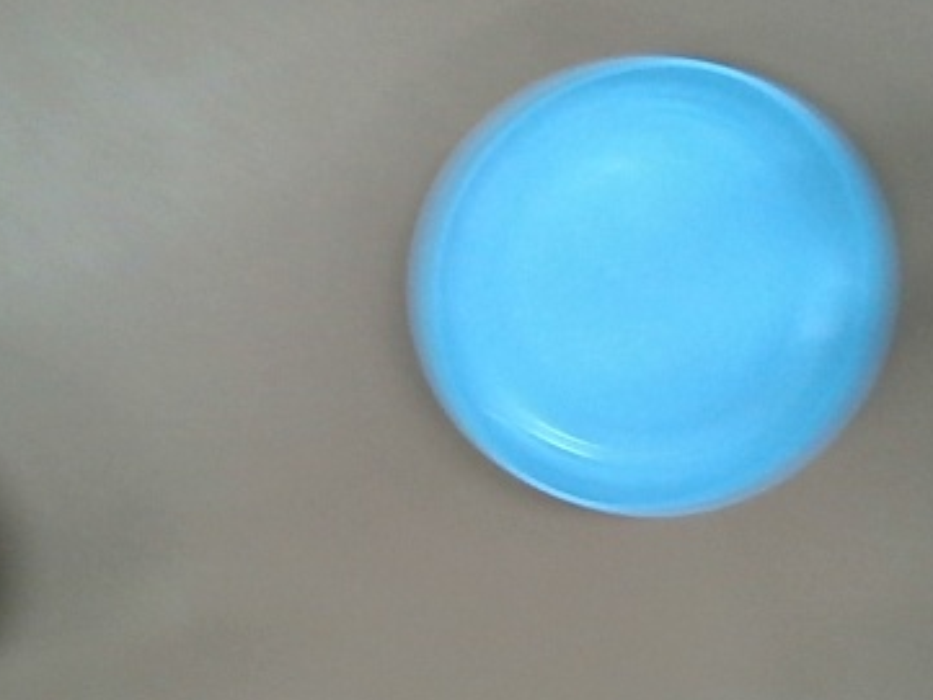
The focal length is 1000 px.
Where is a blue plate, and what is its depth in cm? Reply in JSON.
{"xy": [652, 264], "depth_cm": 44.3}
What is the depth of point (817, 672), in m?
0.49
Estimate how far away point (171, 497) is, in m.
0.50
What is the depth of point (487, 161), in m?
0.43
